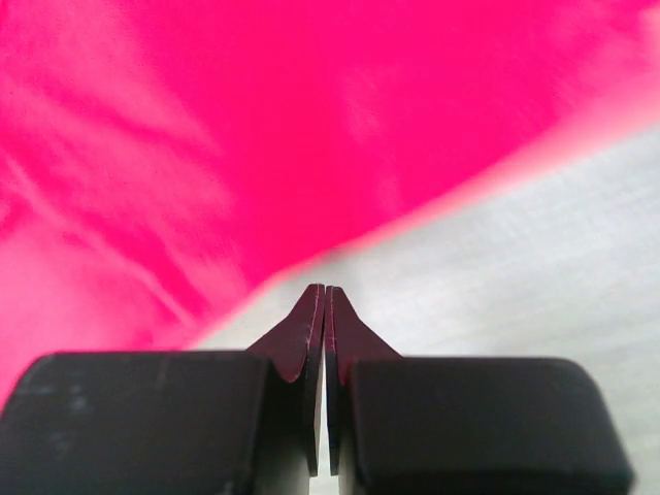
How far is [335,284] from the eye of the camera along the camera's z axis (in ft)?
0.58

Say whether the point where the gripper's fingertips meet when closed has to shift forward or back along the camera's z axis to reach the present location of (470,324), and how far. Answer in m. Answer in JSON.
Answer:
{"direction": "forward", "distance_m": 0.032}

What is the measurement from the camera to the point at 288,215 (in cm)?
16.7

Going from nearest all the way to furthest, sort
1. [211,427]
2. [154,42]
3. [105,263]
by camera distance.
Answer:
[211,427] → [154,42] → [105,263]

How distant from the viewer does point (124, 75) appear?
0.491ft

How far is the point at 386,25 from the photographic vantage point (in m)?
0.14

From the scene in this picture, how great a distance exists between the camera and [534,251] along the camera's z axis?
6.52 inches

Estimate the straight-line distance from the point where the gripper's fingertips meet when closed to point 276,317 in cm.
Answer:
4.7

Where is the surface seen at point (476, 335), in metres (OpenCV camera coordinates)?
(0.066, 0.040, 0.184)

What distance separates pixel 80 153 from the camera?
0.532 feet

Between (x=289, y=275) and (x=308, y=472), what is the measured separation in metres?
0.10

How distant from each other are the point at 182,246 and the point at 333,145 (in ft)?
0.26

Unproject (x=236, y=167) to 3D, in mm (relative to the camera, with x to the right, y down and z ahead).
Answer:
(-38, -31, 160)

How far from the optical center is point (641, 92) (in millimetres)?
139

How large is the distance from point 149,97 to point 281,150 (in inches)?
2.11

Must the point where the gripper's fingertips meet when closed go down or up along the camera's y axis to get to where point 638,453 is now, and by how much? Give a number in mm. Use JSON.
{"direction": "down", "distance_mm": 88}

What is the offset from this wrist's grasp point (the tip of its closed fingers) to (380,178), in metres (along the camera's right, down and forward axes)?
(0.022, -0.044, 0.008)

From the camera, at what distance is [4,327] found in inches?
8.03

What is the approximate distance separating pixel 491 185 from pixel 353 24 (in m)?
0.08

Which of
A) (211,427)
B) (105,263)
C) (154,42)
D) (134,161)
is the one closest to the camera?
(211,427)

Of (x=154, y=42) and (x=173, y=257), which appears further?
(x=173, y=257)

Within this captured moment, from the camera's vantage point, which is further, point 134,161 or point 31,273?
point 31,273

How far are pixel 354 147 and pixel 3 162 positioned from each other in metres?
0.14

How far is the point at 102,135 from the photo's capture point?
0.523ft

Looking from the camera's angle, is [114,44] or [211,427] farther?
[114,44]

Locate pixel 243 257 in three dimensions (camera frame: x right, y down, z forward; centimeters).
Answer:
(-3.8, 0.4, 17.6)

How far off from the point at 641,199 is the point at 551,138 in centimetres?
4.5
